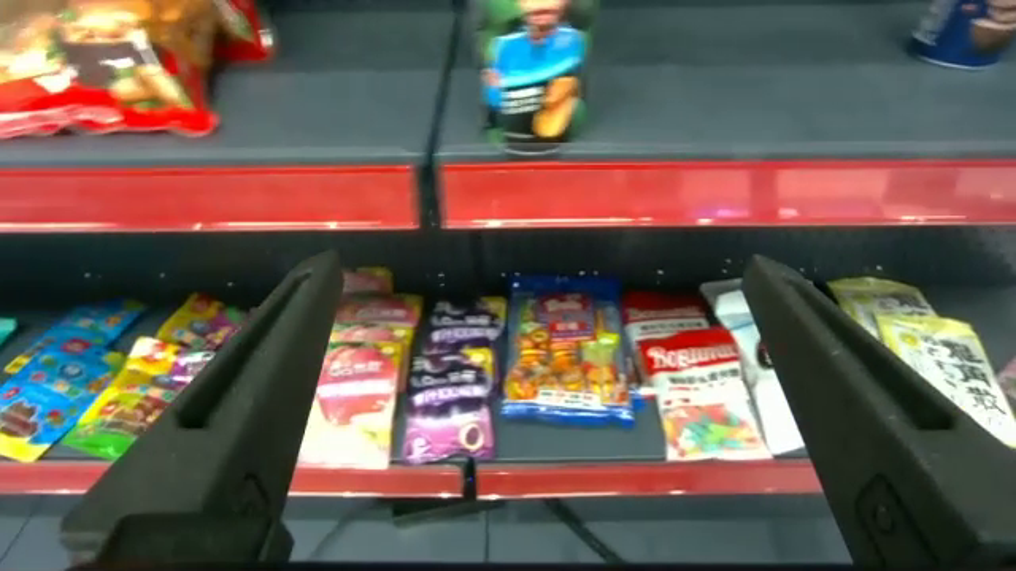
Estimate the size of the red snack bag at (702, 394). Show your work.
Real size: about 16.0 cm
Endpoints: (687, 332), (718, 457)
Size in pixels = sqrt((718 - 687)^2 + (457 - 332)^2) = 129 px
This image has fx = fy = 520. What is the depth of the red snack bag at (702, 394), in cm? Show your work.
Depth = focal length * real size / size in pixels = 520 * 16.0 / 129 = 64.5 cm
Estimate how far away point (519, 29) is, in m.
0.28
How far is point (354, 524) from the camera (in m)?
0.94
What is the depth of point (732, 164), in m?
0.32
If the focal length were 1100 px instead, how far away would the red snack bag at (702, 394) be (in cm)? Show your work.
Depth = focal length * real size / size in pixels = 1100 * 16.0 / 129 = 136.4 cm
